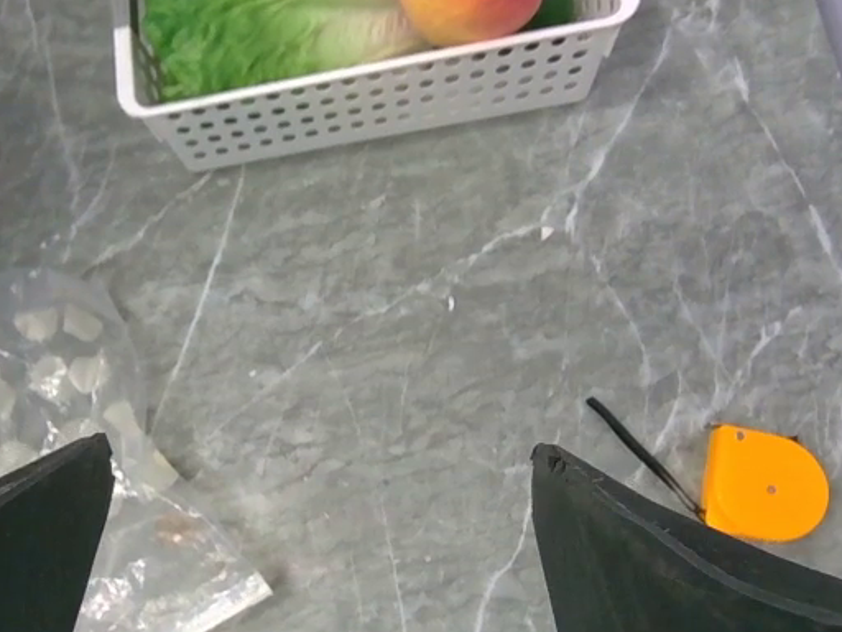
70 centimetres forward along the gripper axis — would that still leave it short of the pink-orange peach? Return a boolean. False
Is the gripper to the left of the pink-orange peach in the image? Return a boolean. True
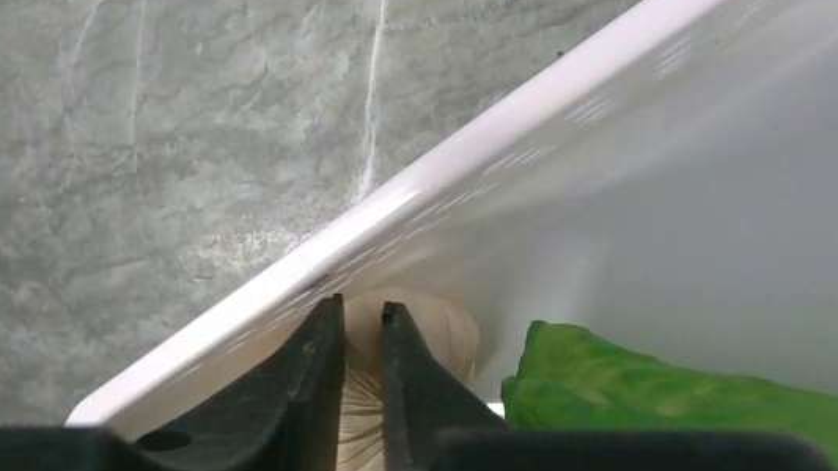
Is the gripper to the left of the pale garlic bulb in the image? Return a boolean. True
